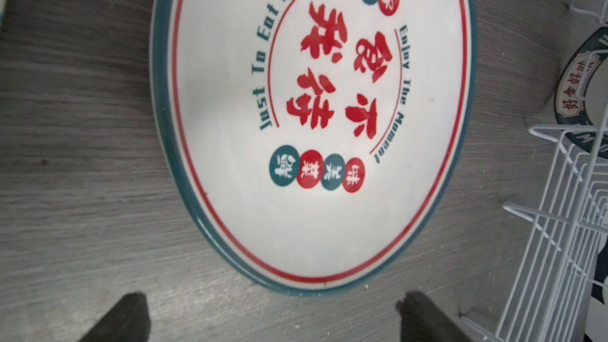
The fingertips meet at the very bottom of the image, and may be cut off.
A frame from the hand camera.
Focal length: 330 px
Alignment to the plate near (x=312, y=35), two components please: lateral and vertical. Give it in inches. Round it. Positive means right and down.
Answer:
(+1, -2)
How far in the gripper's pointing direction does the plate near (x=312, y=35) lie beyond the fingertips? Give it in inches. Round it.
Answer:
4
